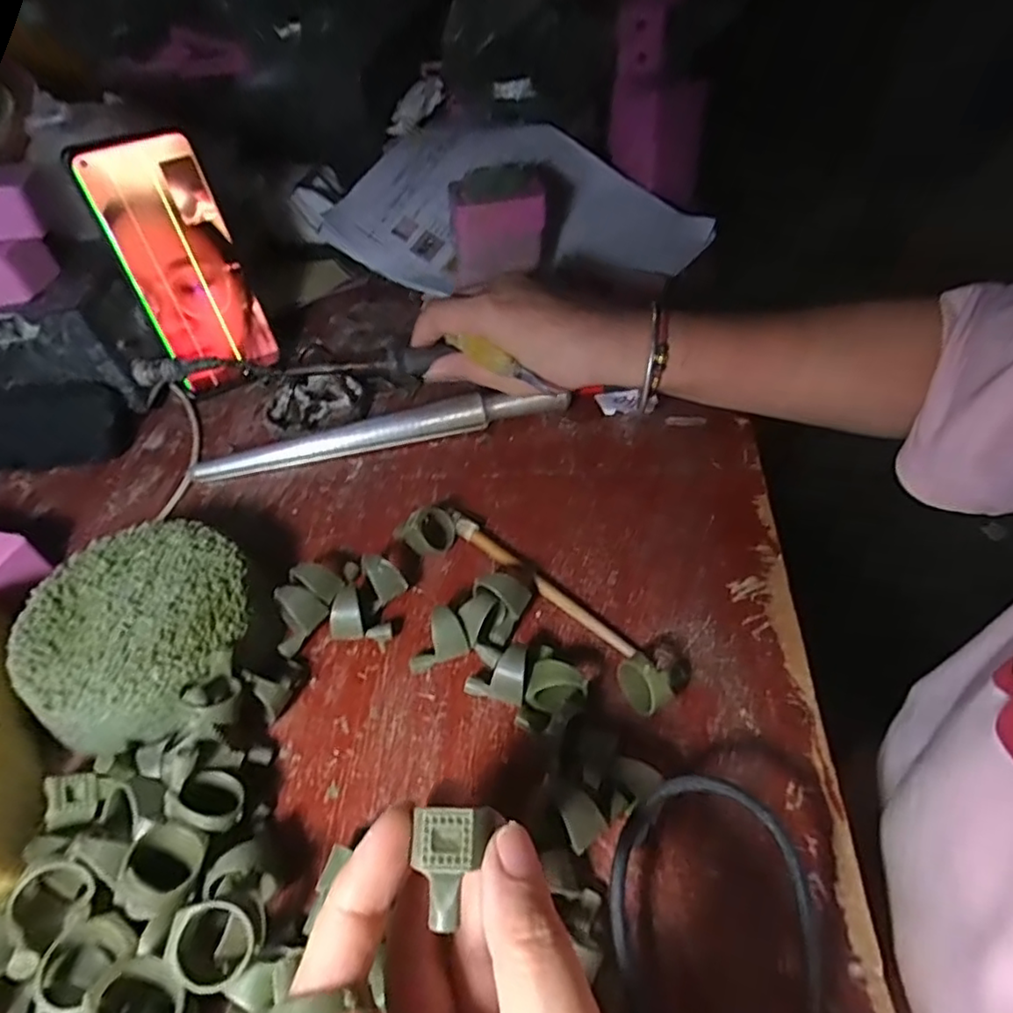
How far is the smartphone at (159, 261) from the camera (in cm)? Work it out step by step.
Opposite edges: (126, 138), (237, 361)
True size parallel to the image plane ≈ 16.6 cm
Size in pixels = √((237 − 126)² + (361 − 138)²) = 249 px
Focal length ≈ 620 px
Distance = focal length × true size / size in pixels = 620 × 16.6 / 249 = 41.3 cm
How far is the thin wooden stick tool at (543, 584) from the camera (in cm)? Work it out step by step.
Opposite edges: (452, 519), (637, 653)
True size parallel to the image plane ≈ 11.9 cm
Size in pixels = √((637 − 452)² + (653 − 519)²) = 228 px
Distance = focal length × true size / size in pixels = 620 × 11.9 / 228 = 32.4 cm
